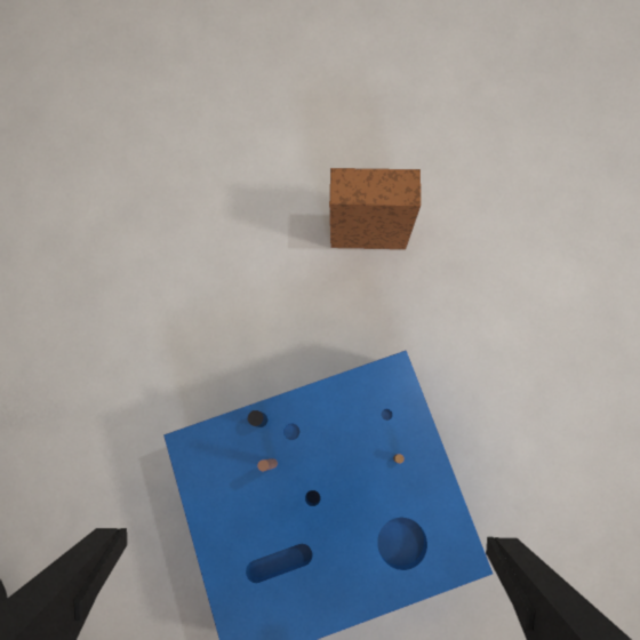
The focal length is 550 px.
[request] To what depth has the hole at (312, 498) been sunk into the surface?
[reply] 2 centimetres
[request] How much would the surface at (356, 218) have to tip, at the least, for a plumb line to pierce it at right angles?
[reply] 90 degrees
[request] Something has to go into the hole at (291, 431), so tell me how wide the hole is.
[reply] 1 centimetre
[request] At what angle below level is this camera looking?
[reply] 77 degrees
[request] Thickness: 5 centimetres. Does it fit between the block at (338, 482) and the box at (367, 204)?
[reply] yes
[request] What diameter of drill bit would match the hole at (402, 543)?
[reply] 3 centimetres
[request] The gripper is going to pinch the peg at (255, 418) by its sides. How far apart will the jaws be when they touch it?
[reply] 1 centimetre
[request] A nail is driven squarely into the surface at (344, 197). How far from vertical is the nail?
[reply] 1 degree
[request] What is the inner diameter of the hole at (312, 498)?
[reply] 1 centimetre
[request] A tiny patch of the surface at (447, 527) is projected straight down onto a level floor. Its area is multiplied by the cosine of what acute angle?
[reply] 0 degrees
